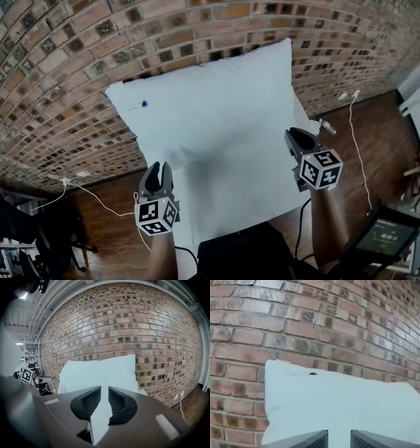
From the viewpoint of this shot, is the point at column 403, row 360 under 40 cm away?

No

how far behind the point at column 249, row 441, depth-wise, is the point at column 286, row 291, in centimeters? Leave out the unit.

8.4

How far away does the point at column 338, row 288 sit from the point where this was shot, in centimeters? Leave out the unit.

45.4

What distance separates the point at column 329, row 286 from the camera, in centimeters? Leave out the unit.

44.5

